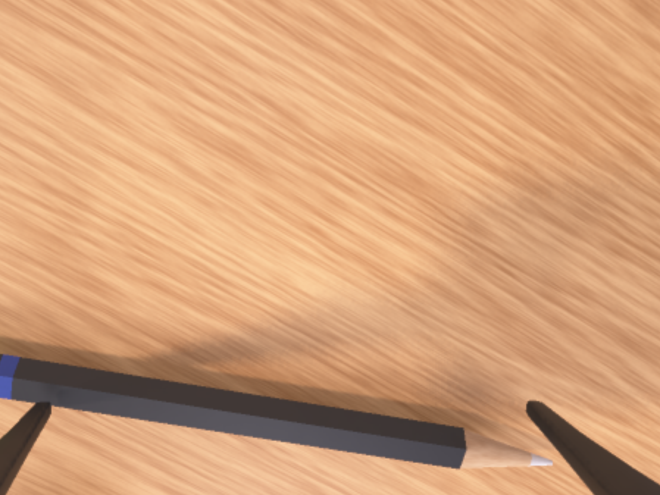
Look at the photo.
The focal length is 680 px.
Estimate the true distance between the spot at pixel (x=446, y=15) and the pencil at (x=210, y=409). 3.7 inches
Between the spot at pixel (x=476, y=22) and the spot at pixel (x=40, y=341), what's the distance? 4.5 inches
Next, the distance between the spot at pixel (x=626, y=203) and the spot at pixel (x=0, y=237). 5.3 inches
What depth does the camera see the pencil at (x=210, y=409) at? 5.8 inches
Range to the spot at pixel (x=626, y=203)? 6.1 inches
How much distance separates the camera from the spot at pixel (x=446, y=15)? 5.5 inches
